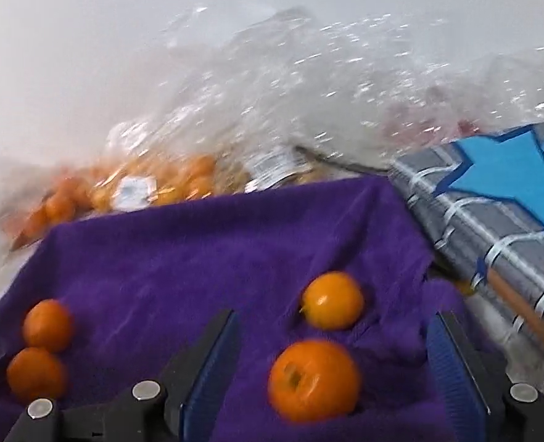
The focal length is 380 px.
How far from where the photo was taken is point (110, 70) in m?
0.429

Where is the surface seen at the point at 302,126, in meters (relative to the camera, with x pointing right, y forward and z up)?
(0.030, 0.378, 0.097)

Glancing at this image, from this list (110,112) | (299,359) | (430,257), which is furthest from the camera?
(110,112)

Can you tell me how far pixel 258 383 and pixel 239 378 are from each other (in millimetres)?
12

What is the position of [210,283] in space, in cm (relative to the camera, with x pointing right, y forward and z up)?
(-4.7, 27.8, -4.6)

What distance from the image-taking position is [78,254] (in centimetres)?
33.0

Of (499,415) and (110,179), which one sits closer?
(499,415)

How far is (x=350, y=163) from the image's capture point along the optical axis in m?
0.338

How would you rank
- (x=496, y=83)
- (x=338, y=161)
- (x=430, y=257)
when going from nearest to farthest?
(x=430, y=257)
(x=338, y=161)
(x=496, y=83)

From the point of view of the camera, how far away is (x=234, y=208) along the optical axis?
0.316 m

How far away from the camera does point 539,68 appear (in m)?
0.356

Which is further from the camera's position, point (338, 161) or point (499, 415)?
point (338, 161)

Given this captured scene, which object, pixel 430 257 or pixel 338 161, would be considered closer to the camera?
pixel 430 257

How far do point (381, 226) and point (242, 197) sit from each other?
0.384 feet

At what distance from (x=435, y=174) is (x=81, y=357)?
0.943 feet

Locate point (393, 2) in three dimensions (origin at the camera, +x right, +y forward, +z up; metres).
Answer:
(0.131, 0.370, 0.255)

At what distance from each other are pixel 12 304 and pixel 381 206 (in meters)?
0.316

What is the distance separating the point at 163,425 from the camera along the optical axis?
0.071 meters

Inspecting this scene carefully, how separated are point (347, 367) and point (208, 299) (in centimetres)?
13.1

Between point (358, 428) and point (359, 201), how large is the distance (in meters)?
0.181

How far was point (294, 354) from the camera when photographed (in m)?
0.167

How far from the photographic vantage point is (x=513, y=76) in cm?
36.6

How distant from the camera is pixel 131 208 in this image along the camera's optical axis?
0.387 m
